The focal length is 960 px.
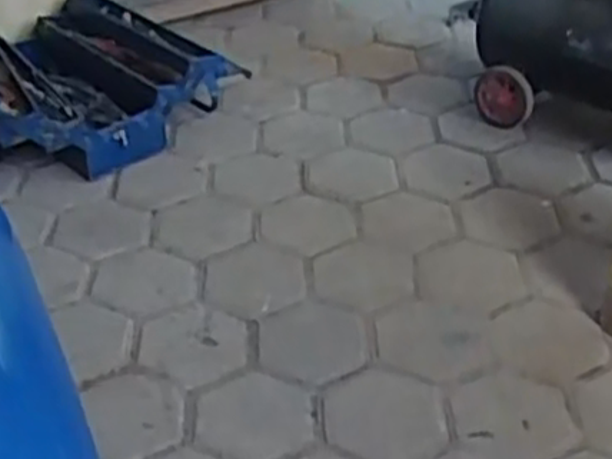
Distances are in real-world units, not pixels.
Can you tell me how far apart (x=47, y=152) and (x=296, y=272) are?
26.57 inches

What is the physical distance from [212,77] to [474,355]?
37.69 inches

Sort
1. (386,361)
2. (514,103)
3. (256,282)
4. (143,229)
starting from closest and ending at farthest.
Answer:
(386,361) → (256,282) → (143,229) → (514,103)

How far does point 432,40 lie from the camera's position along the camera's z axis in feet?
8.468

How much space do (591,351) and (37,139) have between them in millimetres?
1181

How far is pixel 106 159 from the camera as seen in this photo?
6.919ft

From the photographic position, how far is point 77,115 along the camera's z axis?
6.959ft

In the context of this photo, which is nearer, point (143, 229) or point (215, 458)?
point (215, 458)

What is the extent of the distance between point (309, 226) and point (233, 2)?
1.104 m

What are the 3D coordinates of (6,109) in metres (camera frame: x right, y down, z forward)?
(-0.610, -0.243, 1.975)

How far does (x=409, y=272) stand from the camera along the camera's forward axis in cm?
174.8

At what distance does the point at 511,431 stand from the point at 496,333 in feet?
0.740

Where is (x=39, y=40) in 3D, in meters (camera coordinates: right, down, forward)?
(-0.686, -0.484, 2.505)

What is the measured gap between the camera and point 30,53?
2426mm

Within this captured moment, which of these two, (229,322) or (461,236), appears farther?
(461,236)

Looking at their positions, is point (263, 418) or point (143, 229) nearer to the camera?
point (263, 418)

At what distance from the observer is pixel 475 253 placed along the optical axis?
181.5 cm

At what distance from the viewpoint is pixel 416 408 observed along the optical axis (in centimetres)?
149.7

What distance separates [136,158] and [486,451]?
1.095 m

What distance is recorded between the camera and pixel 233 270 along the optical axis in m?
1.792

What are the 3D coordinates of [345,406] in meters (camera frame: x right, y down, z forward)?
(0.062, 0.278, 1.495)

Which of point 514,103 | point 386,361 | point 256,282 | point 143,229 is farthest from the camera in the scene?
point 514,103

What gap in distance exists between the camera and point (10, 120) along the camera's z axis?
1965 mm
